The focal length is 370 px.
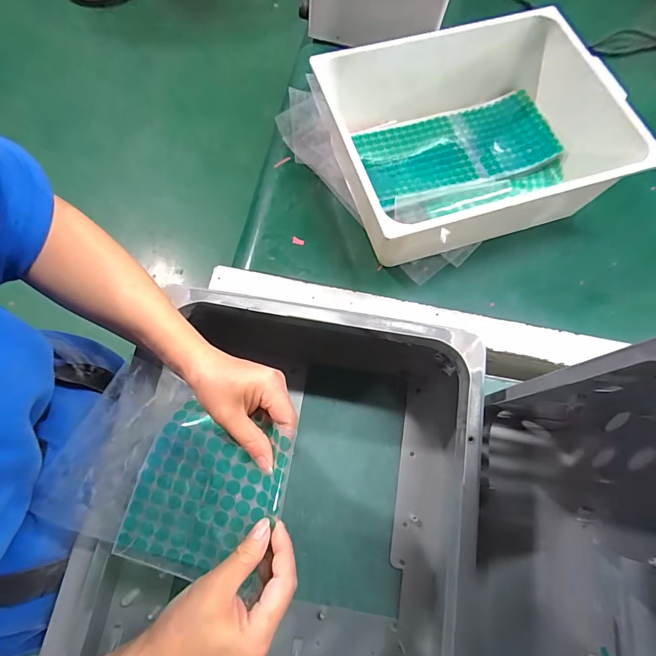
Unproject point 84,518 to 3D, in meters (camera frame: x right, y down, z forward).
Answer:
(-0.187, 0.146, 0.278)

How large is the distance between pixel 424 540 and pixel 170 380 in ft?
1.077

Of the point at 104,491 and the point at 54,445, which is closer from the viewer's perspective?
the point at 104,491

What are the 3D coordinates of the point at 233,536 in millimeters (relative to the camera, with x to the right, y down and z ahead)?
(-73, 163, 283)

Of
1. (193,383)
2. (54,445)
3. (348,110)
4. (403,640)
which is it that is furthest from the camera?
(348,110)

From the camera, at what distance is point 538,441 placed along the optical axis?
0.457m

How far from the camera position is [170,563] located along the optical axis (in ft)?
0.940

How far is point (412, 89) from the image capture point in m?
0.564

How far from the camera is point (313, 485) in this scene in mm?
441

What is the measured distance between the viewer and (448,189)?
55.1 centimetres

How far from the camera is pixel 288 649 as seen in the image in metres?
0.378

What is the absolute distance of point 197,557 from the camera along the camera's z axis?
284 mm

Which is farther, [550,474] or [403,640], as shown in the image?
[550,474]

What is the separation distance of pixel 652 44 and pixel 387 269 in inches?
27.90

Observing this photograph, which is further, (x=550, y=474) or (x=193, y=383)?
(x=550, y=474)

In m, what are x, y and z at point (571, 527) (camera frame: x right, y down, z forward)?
(0.283, 0.232, 0.422)

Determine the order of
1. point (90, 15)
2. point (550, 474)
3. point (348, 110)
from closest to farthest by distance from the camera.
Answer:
1. point (550, 474)
2. point (348, 110)
3. point (90, 15)

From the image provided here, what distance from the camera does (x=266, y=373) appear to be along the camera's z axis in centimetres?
28.2

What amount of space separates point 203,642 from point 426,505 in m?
0.283

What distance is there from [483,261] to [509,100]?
11.33 inches

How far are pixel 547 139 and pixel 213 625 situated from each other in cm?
70.6

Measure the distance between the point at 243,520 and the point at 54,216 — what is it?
0.904ft

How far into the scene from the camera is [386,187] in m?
0.534
